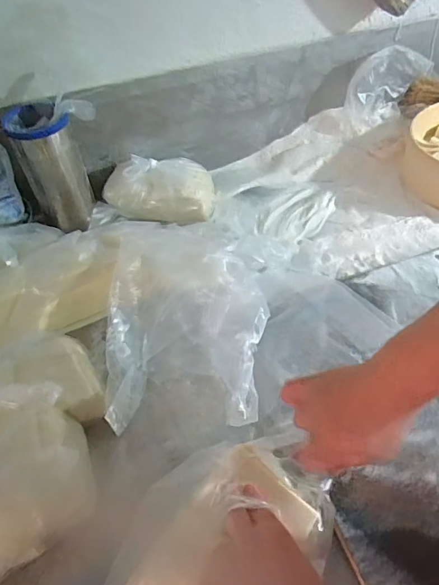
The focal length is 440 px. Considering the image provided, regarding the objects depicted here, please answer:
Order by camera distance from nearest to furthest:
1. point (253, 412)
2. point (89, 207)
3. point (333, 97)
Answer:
point (253, 412), point (89, 207), point (333, 97)

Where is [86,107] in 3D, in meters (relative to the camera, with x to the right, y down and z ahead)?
(-0.197, -0.275, 0.654)

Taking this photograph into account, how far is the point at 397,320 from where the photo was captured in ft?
1.98

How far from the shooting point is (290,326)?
23.42 inches

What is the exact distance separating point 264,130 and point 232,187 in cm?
13.3

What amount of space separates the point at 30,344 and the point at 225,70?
1.798 feet

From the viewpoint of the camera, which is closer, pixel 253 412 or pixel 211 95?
pixel 253 412

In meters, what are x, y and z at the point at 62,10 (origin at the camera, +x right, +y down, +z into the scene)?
(-0.203, -0.366, 0.573)

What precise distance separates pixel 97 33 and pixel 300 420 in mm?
578

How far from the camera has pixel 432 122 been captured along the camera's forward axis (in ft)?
3.00

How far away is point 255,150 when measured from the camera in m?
0.88

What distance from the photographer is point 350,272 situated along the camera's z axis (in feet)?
2.25

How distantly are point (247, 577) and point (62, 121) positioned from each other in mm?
581

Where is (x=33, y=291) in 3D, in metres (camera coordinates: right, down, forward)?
(-0.247, -0.001, 0.587)

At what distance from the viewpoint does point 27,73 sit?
615 millimetres

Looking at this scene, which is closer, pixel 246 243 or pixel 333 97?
pixel 246 243

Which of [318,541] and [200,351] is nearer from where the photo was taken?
[318,541]

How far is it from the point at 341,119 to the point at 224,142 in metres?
0.24

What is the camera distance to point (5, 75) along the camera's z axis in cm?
61.5

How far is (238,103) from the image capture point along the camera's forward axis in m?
0.81

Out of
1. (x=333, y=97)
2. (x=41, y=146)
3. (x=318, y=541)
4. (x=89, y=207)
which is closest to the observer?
(x=318, y=541)

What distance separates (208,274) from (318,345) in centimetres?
17.3

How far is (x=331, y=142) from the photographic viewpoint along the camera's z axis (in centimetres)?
88.7
